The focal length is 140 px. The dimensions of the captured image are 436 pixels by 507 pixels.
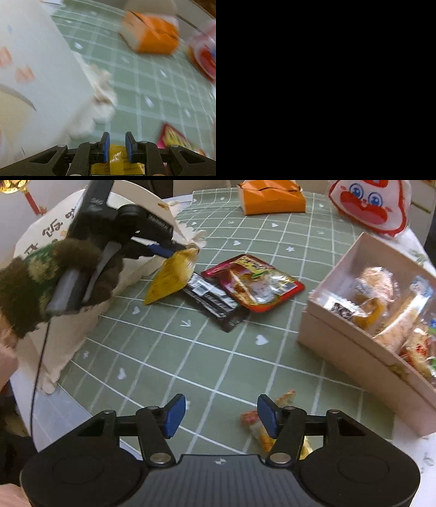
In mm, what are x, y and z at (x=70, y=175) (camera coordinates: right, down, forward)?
(-19, 42, 59)

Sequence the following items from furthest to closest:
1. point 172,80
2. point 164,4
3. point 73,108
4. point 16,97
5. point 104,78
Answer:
point 164,4 > point 172,80 > point 104,78 > point 73,108 > point 16,97

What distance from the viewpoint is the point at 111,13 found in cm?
40.7

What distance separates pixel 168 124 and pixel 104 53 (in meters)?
0.186

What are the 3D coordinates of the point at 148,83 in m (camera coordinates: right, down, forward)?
(0.081, -0.011, 0.279)

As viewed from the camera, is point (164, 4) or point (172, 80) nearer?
point (172, 80)

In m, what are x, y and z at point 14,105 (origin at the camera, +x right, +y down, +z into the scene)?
(-0.069, 0.011, 0.087)

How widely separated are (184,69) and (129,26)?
0.201 metres

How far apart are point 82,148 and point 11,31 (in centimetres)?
9.6

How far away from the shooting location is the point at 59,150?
0.082 metres

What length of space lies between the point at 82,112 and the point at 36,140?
0.260ft

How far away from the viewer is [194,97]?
31.2 centimetres

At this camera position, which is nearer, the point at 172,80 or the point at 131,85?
the point at 131,85

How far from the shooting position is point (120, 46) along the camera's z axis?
325 mm

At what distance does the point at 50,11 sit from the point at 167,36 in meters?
0.330

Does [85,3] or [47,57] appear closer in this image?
[47,57]

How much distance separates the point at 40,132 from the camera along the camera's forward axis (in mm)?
112

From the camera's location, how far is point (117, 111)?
8.42 inches

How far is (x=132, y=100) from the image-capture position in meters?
0.238

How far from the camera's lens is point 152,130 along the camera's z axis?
21.4 centimetres

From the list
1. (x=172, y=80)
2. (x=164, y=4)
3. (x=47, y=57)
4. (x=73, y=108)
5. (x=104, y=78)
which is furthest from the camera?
(x=164, y=4)

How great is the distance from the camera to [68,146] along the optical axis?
0.525 ft

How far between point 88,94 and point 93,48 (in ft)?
0.441
